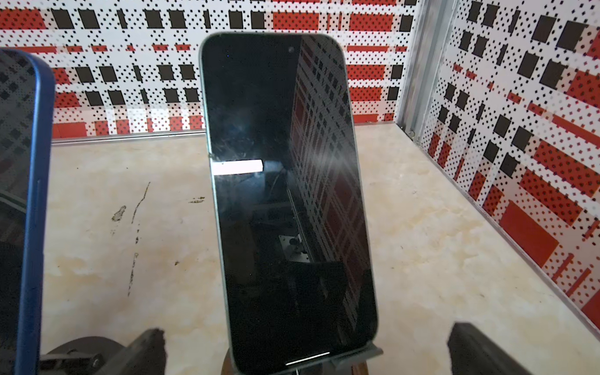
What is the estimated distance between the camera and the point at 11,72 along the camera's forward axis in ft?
0.382

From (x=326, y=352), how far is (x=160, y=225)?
0.219 metres

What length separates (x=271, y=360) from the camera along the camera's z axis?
13.1 cm

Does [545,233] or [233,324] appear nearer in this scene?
[233,324]

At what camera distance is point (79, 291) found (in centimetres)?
23.8

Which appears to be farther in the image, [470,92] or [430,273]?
[470,92]

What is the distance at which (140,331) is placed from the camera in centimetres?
21.4

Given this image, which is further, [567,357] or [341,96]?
[567,357]

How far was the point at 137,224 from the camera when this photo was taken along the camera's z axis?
0.965 ft

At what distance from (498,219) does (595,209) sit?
11.0 cm

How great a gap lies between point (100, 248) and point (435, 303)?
0.292 metres

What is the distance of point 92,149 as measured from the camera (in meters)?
0.398

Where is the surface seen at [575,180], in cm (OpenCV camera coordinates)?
(26.7, -0.6, 27.6)

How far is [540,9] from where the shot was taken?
0.961ft

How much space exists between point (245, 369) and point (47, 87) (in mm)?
135

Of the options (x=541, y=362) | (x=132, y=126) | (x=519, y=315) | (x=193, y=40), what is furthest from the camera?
(x=132, y=126)

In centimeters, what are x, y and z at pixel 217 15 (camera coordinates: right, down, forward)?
(-11.5, -22.5, 41.1)

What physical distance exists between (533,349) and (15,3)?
62.6cm

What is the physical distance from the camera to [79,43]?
404 millimetres

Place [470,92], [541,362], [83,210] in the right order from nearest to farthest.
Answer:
[541,362] → [83,210] → [470,92]

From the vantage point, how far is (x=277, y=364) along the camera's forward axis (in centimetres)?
13.2

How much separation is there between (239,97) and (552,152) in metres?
0.330

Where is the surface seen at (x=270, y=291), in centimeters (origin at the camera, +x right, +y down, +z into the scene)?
(-1.3, 4.4, 13.4)
